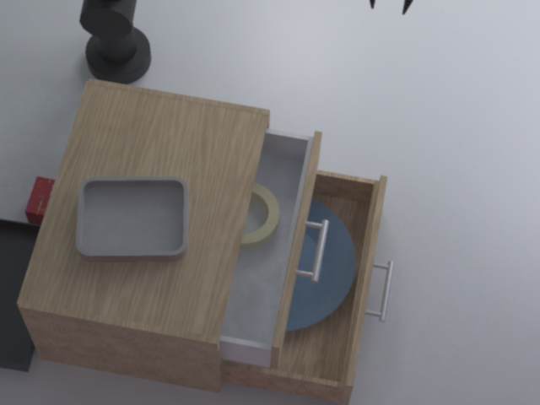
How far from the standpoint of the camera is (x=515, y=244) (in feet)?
6.650

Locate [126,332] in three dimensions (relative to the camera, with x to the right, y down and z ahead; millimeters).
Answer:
(-210, 190, 1728)

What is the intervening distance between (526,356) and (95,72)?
35.51 inches

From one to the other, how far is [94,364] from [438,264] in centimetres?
59.6

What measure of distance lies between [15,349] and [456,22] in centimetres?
101.0

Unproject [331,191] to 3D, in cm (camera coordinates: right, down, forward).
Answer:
(10.5, -1.8, 203.0)

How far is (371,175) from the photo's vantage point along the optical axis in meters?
2.083

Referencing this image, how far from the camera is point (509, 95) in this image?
2.167 metres

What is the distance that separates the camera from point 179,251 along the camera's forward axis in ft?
5.707

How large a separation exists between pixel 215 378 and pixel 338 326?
232 mm

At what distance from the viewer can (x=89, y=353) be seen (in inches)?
72.55

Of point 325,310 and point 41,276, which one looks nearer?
point 41,276

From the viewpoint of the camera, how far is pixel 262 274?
1.862m

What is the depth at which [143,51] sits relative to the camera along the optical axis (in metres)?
2.151

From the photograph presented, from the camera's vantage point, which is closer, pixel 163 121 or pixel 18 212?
pixel 163 121

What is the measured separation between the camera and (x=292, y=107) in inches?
84.42

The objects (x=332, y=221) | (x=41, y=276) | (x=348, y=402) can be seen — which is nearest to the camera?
(x=41, y=276)

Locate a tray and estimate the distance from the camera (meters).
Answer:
(132,219), 1.785 meters
